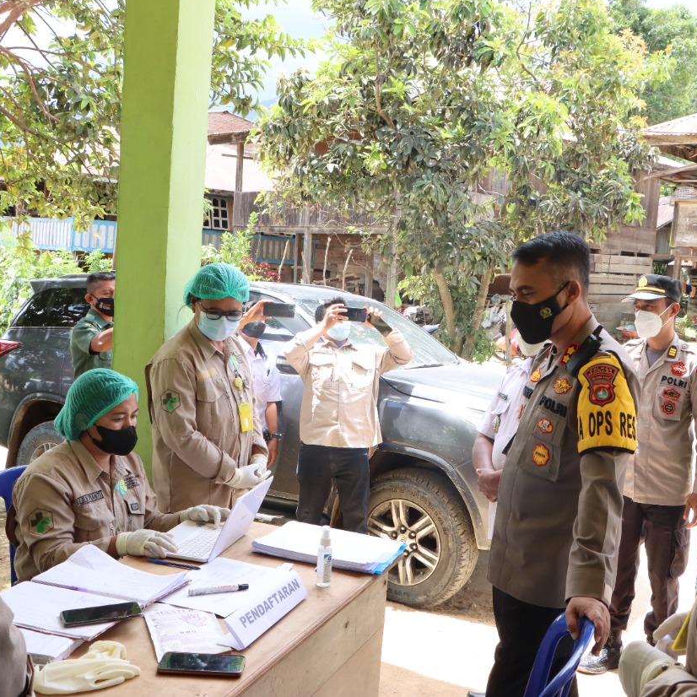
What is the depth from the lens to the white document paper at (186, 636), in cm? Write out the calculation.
Opposite edges: (149, 632), (224, 632)
Actual size parallel to the image plane ≈ 20.9 cm
Apparent size = 224 - 149 = 75 px
Focal length ≈ 750 px
Depth = focal length * actual size / apparent size = 750 * 20.9 / 75 = 209.0 cm
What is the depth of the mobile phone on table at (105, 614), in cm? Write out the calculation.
Opposite edges: (60, 620), (141, 609)
Actual size parallel to the image plane ≈ 23.0 cm
Apparent size = sqrt((141 - 60)^2 + (620 - 609)^2) = 82 px
Depth = focal length * actual size / apparent size = 750 * 23.0 / 82 = 210.4 cm
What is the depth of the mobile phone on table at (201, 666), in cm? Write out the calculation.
Opposite edges: (158, 662), (244, 666)
Actual size parallel to the image plane ≈ 21.8 cm
Apparent size = sqrt((244 - 158)^2 + (666 - 662)^2) = 86 px
Depth = focal length * actual size / apparent size = 750 * 21.8 / 86 = 190.1 cm
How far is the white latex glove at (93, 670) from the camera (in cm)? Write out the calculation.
Opposite edges: (34, 691), (126, 651)
Actual size parallel to the image plane ≈ 24.4 cm
Apparent size = sqrt((126 - 34)^2 + (691 - 651)^2) = 100 px
Depth = focal length * actual size / apparent size = 750 * 24.4 / 100 = 183.0 cm
